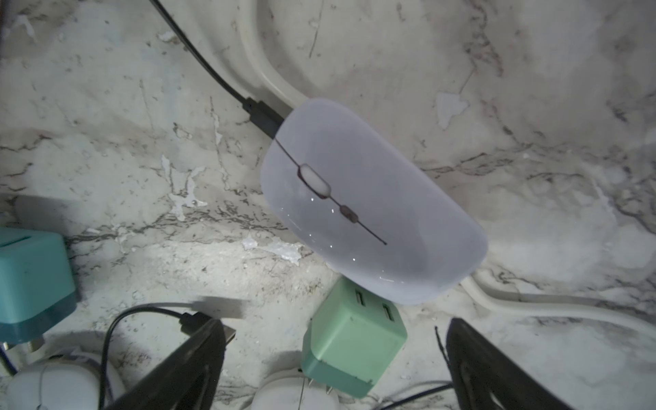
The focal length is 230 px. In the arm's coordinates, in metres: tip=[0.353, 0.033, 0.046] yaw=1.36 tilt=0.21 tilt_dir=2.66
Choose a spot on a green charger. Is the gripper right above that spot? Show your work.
Green charger: pixel (352, 351)
Going straight down, the gripper lands at: (329, 308)
Offset right in the image ≈ 0.011 m
Offset up in the image ≈ -0.019 m
Image right, in the arm's axes = (cos(yaw), sin(yaw)) = (cos(1.36), sin(1.36)) = (0.209, 0.978)
Image up, in the arm's axes = (-sin(yaw), cos(yaw)) = (-0.978, 0.209)
Move = offset right × image right + offset up × image up = 0.011 × (0.209, 0.978) + (-0.019) × (-0.978, 0.209) = (0.021, 0.007) m
Target = tip + move = (0.353, 0.033) + (0.021, 0.007) = (0.374, 0.040) m
Distance to move = √(0.021² + 0.007²) = 0.022 m
Lined up (within 0.02 m)? 0.022 ≥ 0.02, so no
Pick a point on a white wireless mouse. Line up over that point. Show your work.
White wireless mouse: pixel (369, 201)
Going straight down, the gripper lands at: (329, 308)
Offset right in the image ≈ 0.016 m
Offset up in the image ≈ 0.051 m
Image right, in the arm's axes = (cos(yaw), sin(yaw)) = (cos(1.36), sin(1.36)) = (0.209, 0.978)
Image up, in the arm's axes = (-sin(yaw), cos(yaw)) = (-0.978, 0.209)
Move = offset right × image right + offset up × image up = 0.016 × (0.209, 0.978) + 0.051 × (-0.978, 0.209) = (-0.047, 0.026) m
Target = tip + move = (0.353, 0.033) + (-0.047, 0.026) = (0.306, 0.059) m
Distance to move = √((-0.047)² + 0.026²) = 0.054 m
Lined up before the move (within 0.02 m)? 0.054 ≥ 0.02, so no
